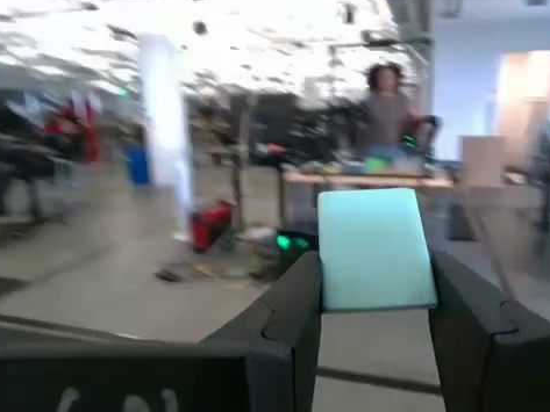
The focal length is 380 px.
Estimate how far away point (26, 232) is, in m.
4.182
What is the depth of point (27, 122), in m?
4.532
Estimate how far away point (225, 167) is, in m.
5.188
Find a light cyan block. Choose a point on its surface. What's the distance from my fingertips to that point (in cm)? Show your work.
Where the fingertips would meet: at (360, 268), depth ≈ 10.9 cm
Light cyan block: at (378, 279), depth ≈ 9.4 cm
Ahead = object depth - fingertip depth = 9.4 - 10.9 = -1.5 cm
Right of the fingertips ≈ 0.3 cm
Down from the fingertips ≈ 0.0 cm
Total distance = √(ahead² + right² + down²) = √((-1.5)² + 0.3² + 0.0²) = 1.5 cm
